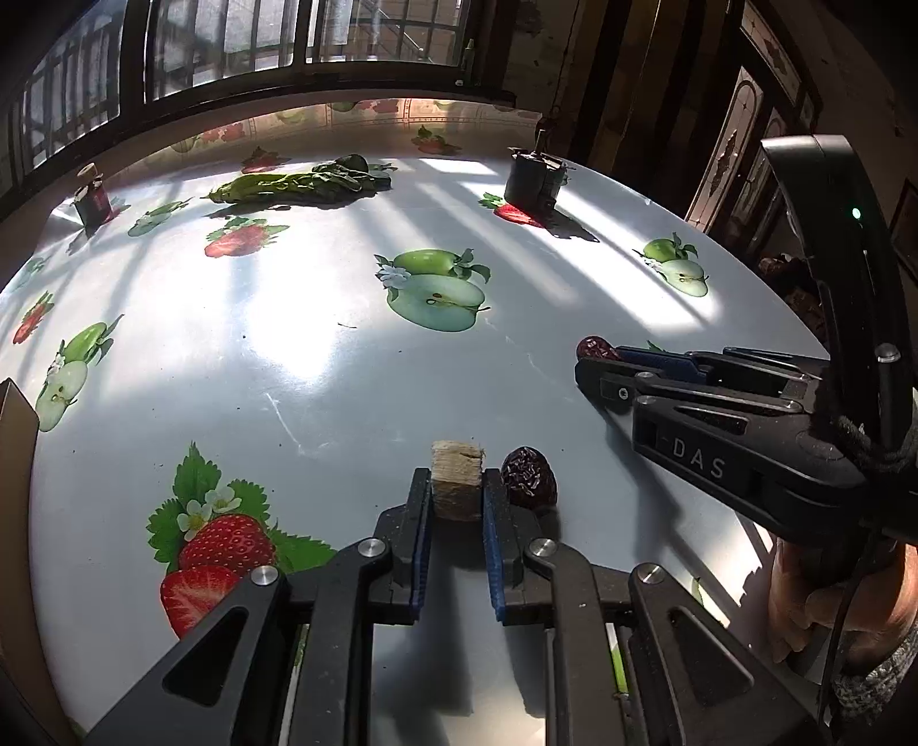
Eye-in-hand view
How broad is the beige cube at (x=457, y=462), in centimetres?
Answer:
Probably around 1.5 centimetres.
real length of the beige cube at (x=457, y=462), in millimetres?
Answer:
Probably 26 millimetres.
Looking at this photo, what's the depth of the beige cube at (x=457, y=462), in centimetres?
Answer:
Maybe 10.9 centimetres.
